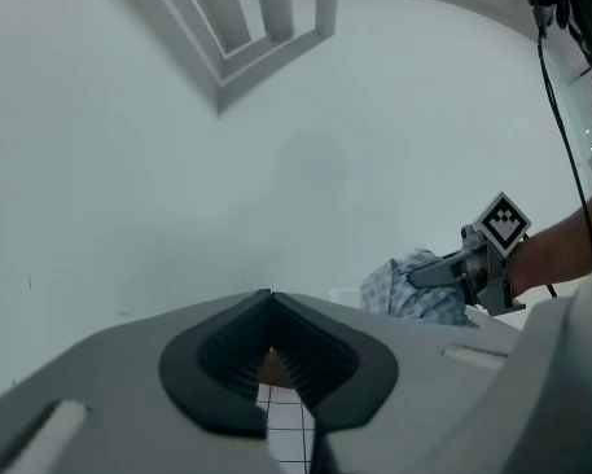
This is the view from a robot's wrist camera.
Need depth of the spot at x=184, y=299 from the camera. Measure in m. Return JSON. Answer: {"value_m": 0.527}
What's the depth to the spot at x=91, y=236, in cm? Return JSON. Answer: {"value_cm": 23.1}
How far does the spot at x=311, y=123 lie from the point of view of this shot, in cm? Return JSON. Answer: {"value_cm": 66.3}
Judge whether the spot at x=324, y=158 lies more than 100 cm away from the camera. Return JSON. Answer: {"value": false}
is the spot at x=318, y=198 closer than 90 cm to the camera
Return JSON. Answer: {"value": true}
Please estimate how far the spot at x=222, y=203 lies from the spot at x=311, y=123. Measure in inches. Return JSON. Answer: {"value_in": 18.3}
